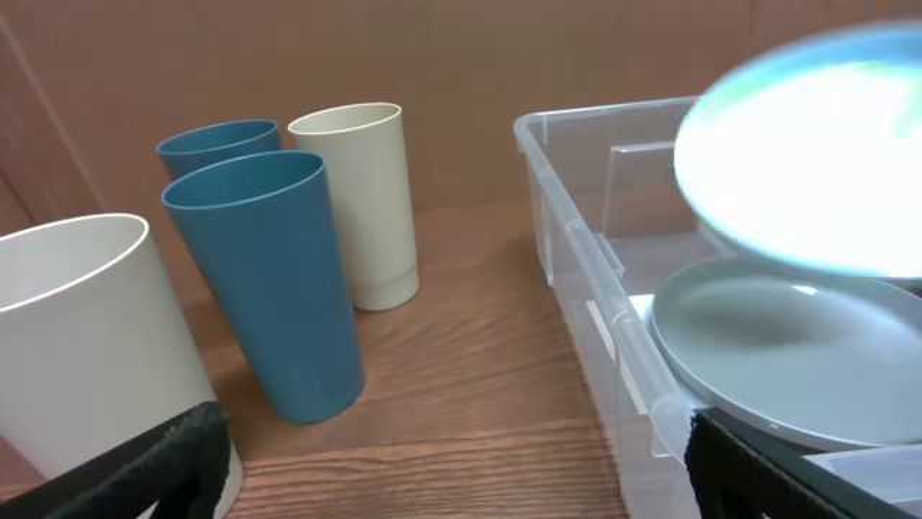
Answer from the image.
Query: From the wrist camera's view, which side of the blue cup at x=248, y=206 faces away from the gripper: right or left? Answer in JSON.
Result: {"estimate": "left"}
Query: If you ran np.flipud on the photo, which side would the blue cup appear on, left or right? Answer in JSON.
Result: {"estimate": "left"}
